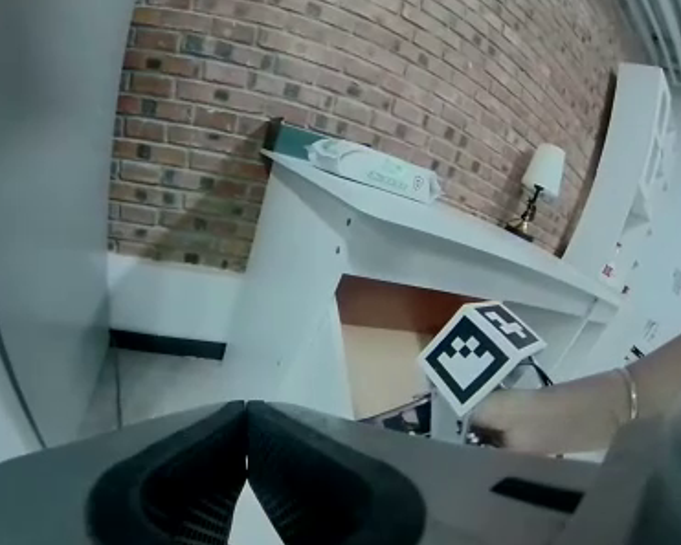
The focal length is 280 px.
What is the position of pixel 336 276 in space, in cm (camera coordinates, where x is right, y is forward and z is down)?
(-0.4, 33.6, 0.4)

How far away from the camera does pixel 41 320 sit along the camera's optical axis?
0.272 metres

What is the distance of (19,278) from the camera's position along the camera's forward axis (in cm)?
20.6

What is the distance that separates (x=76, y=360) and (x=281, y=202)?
615 mm

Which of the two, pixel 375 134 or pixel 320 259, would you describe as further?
pixel 375 134

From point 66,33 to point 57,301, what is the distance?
0.464 m

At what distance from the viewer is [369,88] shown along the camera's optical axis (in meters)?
0.781

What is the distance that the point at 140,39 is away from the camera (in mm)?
449

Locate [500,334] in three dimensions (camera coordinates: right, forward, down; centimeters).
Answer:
(10.9, 18.7, 4.1)

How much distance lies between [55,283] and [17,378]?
0.191 m

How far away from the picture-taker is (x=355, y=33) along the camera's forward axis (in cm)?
68.4

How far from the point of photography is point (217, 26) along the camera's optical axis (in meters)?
0.525

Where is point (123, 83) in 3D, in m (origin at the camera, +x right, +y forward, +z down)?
(-0.517, 0.479, -0.507)

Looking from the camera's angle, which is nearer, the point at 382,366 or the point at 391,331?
the point at 382,366

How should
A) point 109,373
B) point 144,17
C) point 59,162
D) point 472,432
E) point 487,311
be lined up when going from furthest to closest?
point 109,373 > point 144,17 > point 59,162 > point 487,311 > point 472,432

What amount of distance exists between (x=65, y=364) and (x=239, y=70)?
847mm

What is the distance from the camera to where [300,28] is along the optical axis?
2.024 ft

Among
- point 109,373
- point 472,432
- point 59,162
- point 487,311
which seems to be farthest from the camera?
point 109,373

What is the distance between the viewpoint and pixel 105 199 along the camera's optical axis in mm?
524

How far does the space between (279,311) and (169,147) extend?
1.815ft

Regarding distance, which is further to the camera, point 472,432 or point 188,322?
point 188,322

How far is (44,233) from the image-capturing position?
0.264 metres

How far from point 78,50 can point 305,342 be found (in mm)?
589
